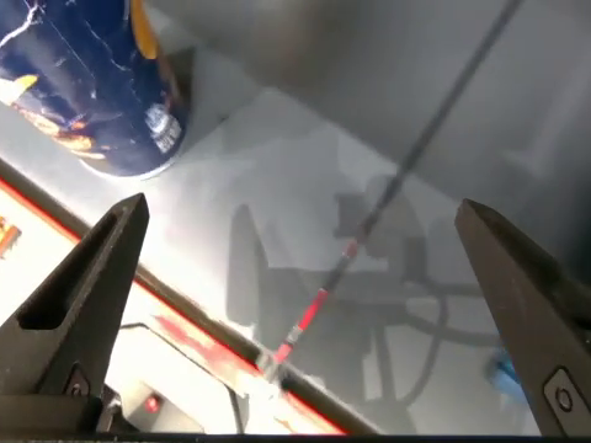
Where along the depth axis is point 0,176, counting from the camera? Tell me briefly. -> Point 0,176 is at a depth of 22.3 centimeters.
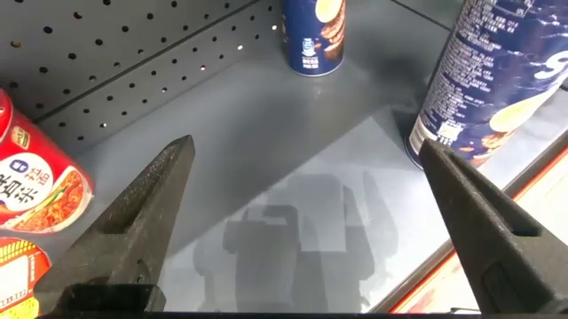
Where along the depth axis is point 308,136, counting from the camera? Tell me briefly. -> Point 308,136 is at a depth of 27.0 centimeters.
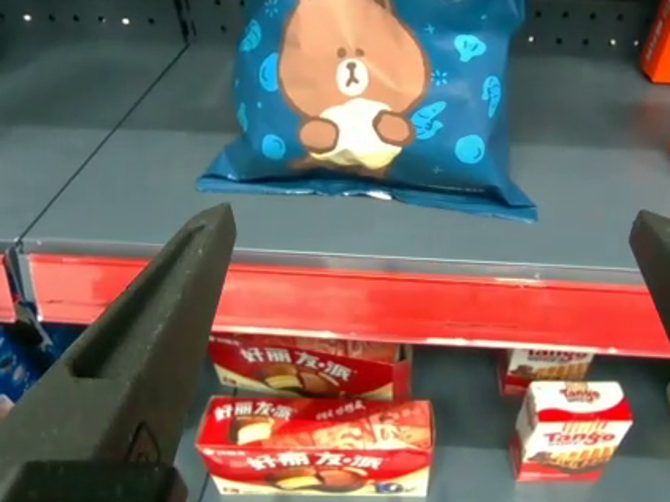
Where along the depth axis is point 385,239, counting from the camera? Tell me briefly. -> Point 385,239 is at a depth of 27.7 centimeters.
